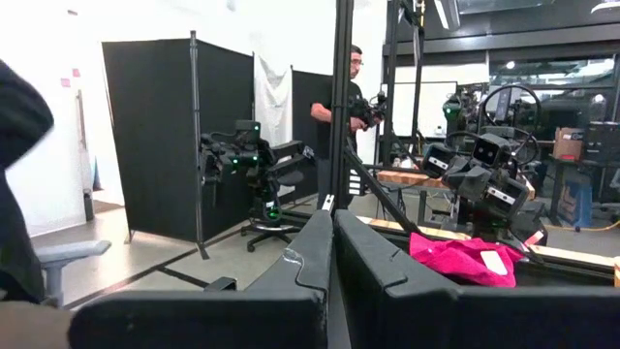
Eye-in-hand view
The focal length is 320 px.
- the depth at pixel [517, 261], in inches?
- ~25.8 inches
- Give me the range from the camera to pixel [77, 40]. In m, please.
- ~3.126 meters
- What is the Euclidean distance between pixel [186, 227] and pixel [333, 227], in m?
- ~2.965 meters
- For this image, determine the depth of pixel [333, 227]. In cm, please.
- ~9.3 centimeters
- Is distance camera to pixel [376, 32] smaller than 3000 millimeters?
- nope
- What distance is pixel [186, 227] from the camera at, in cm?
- ~280.9 centimeters
